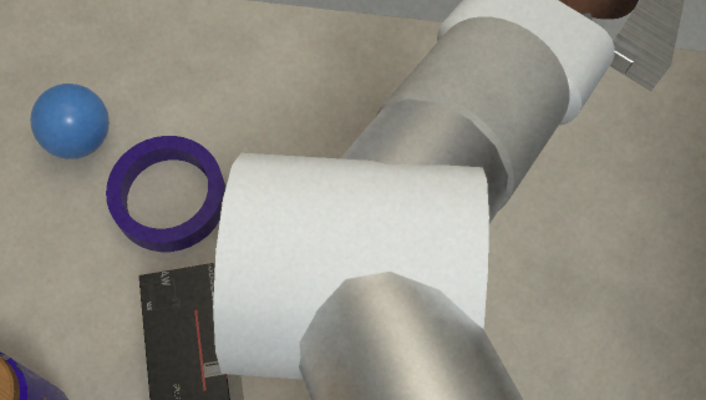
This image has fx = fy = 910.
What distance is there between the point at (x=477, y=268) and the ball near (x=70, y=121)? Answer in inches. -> 21.5in.
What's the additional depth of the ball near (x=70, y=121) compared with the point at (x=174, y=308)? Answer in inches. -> 4.2in.
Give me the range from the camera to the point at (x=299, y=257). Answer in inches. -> 12.3in.
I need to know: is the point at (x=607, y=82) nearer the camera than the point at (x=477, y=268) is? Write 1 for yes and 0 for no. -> 0
